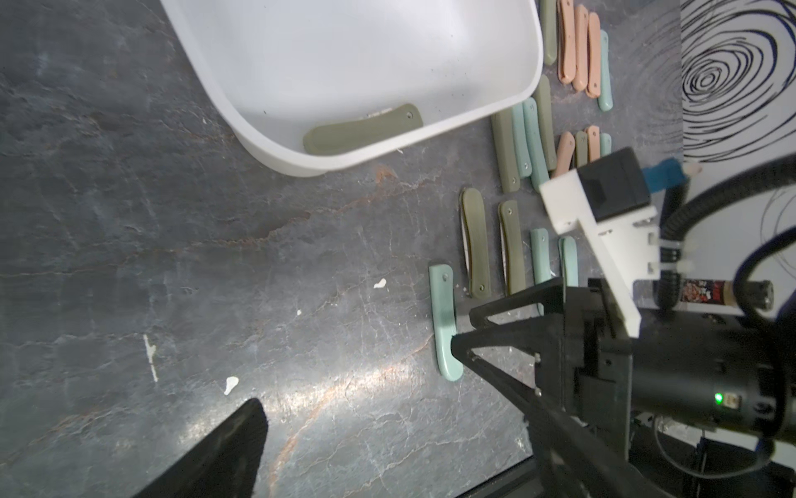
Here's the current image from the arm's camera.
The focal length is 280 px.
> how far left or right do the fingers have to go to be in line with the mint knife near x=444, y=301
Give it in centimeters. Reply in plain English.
Taken left-right from the claw, the mint knife near x=444, y=301 is located 4.4 cm to the right.
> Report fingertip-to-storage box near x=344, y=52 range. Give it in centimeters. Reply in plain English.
The storage box near x=344, y=52 lies roughly 22.7 cm from the fingertips.
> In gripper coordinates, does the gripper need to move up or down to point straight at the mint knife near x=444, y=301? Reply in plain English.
In gripper coordinates, pointing straight at the mint knife near x=444, y=301 requires the gripper to move down.
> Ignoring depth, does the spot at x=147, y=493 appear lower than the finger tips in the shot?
Yes.
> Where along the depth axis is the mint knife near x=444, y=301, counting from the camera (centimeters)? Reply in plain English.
Along the camera's viewing axis, the mint knife near x=444, y=301 is 24.4 cm out.
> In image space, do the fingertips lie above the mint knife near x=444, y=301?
No.
